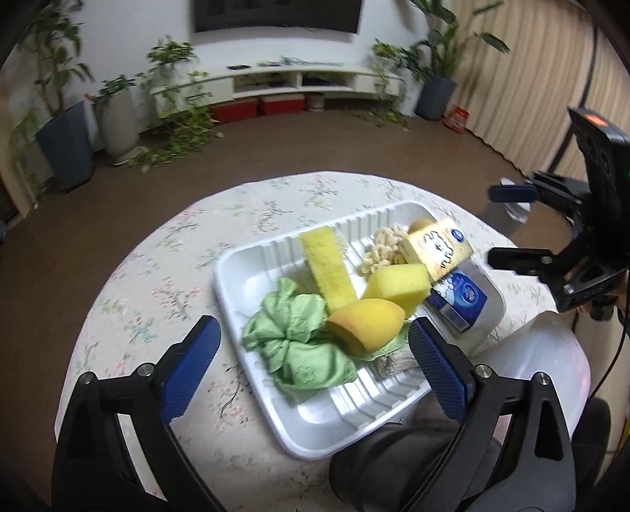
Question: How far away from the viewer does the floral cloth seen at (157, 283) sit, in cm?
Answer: 22.2 centimetres

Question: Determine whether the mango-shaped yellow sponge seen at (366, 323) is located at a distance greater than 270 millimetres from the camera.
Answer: no

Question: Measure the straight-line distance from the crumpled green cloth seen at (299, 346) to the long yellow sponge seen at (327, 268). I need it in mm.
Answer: 61 millimetres

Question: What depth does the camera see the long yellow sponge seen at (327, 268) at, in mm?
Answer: 181 millimetres

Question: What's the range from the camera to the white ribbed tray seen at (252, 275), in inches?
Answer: 9.5 inches

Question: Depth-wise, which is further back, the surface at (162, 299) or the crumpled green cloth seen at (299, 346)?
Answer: the surface at (162, 299)

